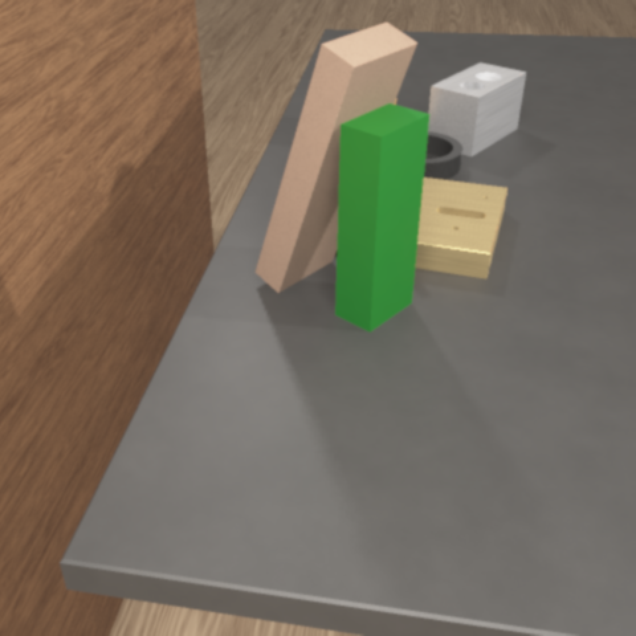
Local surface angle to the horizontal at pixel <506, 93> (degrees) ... 90
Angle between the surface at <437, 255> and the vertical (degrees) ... 0
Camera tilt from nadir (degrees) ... 55
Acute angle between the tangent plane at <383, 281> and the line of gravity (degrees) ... 0
